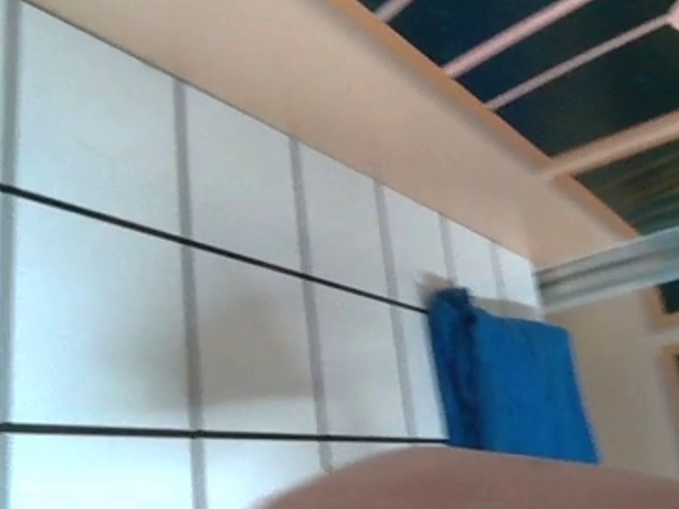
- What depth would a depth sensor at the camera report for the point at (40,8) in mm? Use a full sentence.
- Along the camera's viewing axis, the point at (40,8) is 358 mm out.
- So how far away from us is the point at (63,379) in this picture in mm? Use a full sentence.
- As far as I can tell, the point at (63,379) is 309 mm from the camera.
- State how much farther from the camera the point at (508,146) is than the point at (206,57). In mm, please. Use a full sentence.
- The depth of the point at (508,146) exceeds that of the point at (206,57) by 138 mm.
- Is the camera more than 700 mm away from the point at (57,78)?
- No
